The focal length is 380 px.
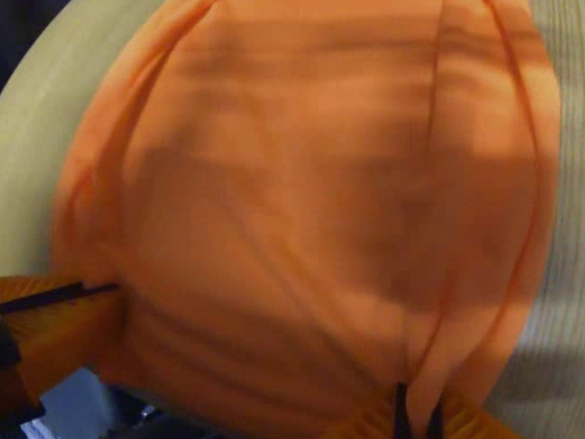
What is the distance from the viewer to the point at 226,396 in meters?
0.15

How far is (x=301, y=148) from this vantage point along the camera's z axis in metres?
0.15

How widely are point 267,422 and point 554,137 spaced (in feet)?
0.59

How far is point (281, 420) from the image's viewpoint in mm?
138

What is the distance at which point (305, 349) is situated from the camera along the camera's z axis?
0.448 ft

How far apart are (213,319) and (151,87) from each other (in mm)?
159

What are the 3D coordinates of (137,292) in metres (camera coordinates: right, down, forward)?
(-0.083, 0.039, 0.176)

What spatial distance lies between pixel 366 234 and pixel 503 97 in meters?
0.08

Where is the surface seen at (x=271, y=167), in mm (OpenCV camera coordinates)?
(-10, -26, 158)

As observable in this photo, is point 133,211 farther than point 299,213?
Yes

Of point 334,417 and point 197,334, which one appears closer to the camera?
point 334,417

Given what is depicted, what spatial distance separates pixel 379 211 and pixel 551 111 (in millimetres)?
81

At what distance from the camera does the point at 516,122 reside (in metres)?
0.11

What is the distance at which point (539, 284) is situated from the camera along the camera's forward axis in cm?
10.9

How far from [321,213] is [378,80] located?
2.75 inches

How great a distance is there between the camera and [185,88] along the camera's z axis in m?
0.19

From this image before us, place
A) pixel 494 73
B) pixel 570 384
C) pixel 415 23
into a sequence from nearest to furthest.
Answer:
pixel 570 384, pixel 494 73, pixel 415 23

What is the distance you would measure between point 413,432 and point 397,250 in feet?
0.24

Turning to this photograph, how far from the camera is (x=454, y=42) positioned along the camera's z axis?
130 mm

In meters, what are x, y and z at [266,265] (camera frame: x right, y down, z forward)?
(-0.011, 0.021, 0.149)

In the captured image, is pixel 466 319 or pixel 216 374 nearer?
pixel 466 319

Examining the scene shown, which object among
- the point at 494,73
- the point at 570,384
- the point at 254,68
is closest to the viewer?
the point at 570,384

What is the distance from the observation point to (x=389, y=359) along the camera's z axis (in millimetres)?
121
